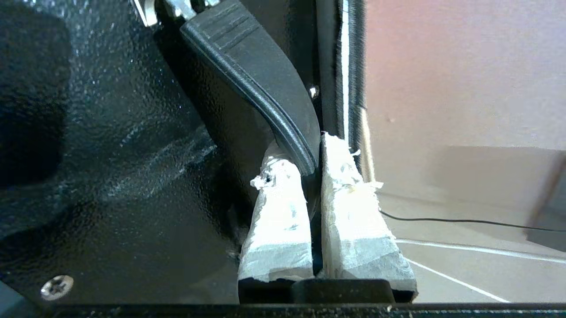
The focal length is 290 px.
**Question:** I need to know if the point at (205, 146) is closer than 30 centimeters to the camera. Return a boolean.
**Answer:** true

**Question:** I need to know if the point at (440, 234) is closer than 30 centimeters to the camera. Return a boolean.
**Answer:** false

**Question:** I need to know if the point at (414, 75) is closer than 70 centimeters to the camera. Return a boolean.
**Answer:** true

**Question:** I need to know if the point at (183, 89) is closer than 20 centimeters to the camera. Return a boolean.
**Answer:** true

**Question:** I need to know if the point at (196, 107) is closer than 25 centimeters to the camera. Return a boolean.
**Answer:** true

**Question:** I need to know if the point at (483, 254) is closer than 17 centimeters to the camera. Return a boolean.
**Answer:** false

